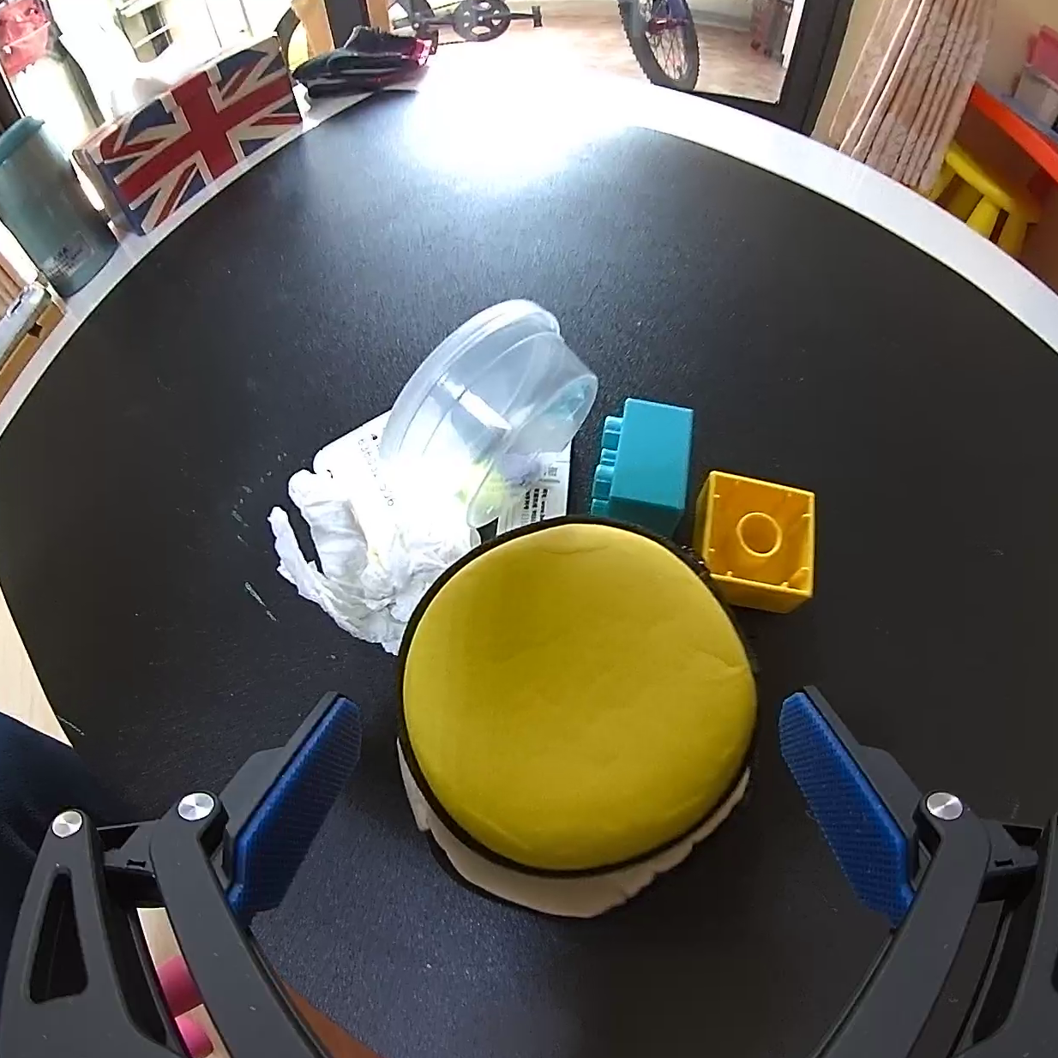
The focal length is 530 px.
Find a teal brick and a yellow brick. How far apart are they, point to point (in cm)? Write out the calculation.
Teal brick: at (643, 467), depth ≈ 13.1 cm
Yellow brick: at (760, 541), depth ≈ 13.6 cm
Difference in the image plane ≈ 3.8 cm
Depth difference = 13.6 - 13.1 = 0.5 cm
Distance = √(difference in the image plane² + depth difference²) = √(3.8² + 0.5²) = 3.8 cm
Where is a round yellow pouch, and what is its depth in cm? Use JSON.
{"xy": [580, 698], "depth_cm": 9.7}
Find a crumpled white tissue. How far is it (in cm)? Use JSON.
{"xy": [349, 551], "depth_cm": 11.7}
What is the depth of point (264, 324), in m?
0.19
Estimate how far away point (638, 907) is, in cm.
12.1
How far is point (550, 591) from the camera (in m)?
0.10
